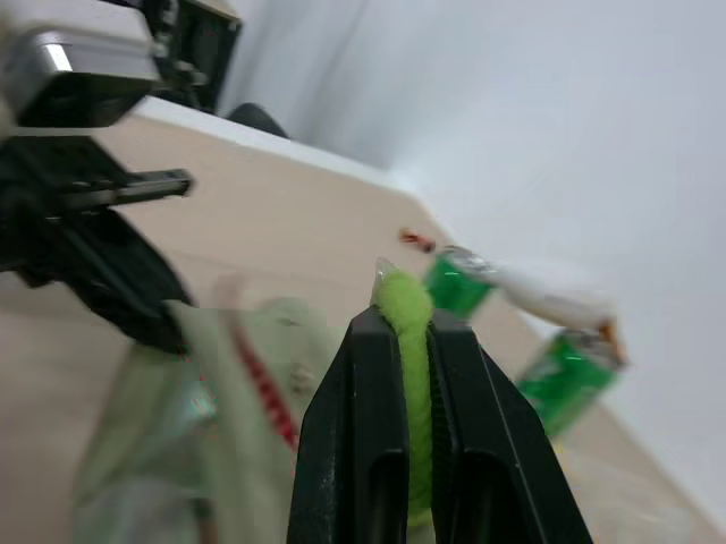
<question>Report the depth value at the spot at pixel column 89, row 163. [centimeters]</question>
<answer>17.4</answer>
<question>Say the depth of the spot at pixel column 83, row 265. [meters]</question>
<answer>0.160</answer>
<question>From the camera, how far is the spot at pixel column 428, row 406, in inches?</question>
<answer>2.8</answer>
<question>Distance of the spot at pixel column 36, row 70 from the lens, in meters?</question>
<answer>0.141</answer>
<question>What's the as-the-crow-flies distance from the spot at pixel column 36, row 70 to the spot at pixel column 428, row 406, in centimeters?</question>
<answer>15.8</answer>
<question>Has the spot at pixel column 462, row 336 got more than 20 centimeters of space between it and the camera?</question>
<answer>no</answer>
